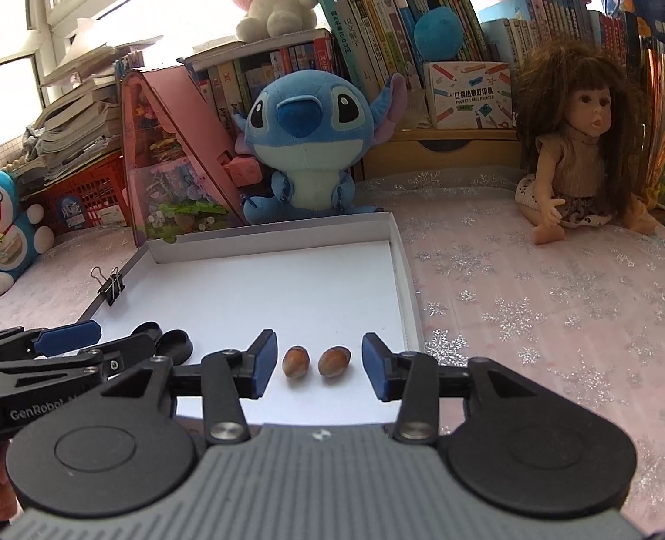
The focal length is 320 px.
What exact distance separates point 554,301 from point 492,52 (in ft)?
1.24

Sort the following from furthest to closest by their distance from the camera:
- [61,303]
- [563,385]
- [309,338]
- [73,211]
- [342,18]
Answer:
[73,211] → [342,18] → [61,303] → [309,338] → [563,385]

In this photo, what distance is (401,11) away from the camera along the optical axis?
0.35m

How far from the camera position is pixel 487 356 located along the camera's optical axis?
0.677ft

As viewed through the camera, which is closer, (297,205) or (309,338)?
(309,338)

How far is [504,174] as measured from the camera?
391 millimetres

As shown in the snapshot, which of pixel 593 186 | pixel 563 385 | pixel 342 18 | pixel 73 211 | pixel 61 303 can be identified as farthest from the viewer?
pixel 73 211

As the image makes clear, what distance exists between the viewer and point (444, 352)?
8.50 inches

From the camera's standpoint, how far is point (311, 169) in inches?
13.27

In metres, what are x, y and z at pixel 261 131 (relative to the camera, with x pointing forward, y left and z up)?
(0.322, 0.076, 0.149)

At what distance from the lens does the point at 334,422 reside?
0.18 metres

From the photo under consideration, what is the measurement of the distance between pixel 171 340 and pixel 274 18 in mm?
443

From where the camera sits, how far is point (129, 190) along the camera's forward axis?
360mm

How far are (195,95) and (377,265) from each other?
1.057 ft

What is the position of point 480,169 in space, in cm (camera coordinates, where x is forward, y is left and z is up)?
(39.9, -20.4, 13.7)

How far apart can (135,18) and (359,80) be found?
566 mm

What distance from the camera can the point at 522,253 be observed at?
0.951ft

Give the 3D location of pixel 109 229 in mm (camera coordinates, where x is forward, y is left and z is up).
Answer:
(481, 399, 71)

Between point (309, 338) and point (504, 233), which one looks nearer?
point (309, 338)

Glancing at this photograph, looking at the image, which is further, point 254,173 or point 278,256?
point 254,173

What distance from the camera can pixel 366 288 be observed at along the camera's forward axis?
0.28m

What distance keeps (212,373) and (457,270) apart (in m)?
0.26

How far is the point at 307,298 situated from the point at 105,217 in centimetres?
46.2
